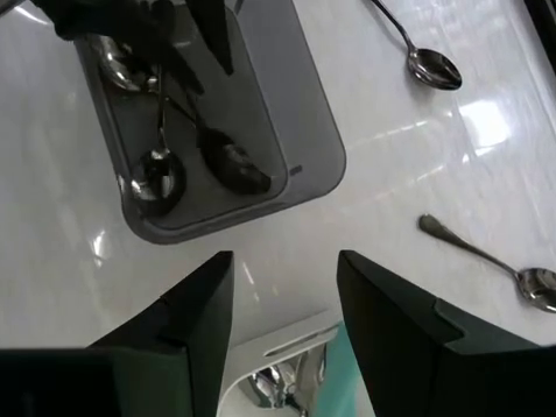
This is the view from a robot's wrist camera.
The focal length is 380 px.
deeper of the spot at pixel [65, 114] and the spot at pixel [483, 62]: The spot at pixel [483, 62].
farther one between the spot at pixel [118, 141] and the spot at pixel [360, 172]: The spot at pixel [360, 172].
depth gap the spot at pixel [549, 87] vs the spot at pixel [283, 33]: 3 inches.
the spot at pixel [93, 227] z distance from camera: 11 inches.
